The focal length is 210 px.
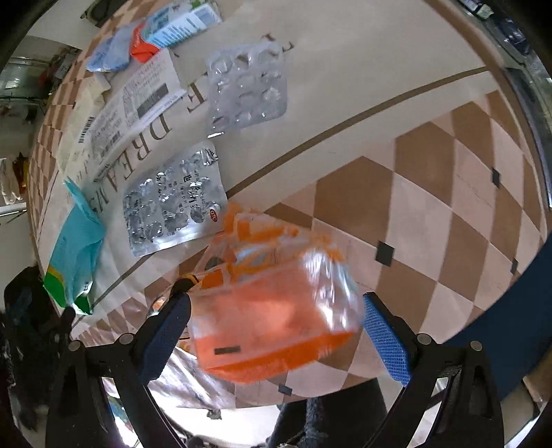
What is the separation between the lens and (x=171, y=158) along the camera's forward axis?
0.133 m

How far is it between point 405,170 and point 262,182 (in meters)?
0.086

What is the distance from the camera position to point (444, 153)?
0.093 m

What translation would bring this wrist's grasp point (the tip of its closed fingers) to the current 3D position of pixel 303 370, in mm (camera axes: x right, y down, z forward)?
(21, 68, 9)

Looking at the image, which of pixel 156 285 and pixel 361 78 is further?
pixel 156 285

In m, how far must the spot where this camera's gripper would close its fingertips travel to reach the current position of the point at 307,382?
0.086

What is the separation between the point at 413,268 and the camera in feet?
0.359

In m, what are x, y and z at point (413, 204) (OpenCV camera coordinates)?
(0.081, -0.018, 0.104)

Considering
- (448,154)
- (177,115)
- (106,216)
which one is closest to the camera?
(448,154)

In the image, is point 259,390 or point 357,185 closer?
point 357,185

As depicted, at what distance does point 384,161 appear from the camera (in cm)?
10.4

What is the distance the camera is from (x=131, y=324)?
0.571ft

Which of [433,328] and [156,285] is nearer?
[433,328]

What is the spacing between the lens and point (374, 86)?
0.096 m

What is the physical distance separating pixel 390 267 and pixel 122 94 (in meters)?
0.263

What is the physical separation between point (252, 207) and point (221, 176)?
28 mm

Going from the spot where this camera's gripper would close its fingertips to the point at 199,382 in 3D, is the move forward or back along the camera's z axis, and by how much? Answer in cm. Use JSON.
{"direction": "forward", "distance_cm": 3.6}

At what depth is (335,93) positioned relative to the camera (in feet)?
0.336

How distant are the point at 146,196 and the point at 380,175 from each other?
0.163 m

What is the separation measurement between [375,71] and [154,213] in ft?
0.604

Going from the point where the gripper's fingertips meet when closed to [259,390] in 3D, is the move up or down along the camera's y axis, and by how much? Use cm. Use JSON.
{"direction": "down", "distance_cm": 10.2}

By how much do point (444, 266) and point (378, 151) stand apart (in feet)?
0.278

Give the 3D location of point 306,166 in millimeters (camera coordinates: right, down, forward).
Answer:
(19, -39, 115)

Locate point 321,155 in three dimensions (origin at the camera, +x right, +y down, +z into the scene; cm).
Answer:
(2.7, -4.5, 11.2)

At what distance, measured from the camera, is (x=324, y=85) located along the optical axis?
10.2cm

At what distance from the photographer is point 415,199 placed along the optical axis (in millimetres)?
103

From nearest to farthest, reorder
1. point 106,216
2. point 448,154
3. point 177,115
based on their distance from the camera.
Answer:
point 448,154, point 177,115, point 106,216
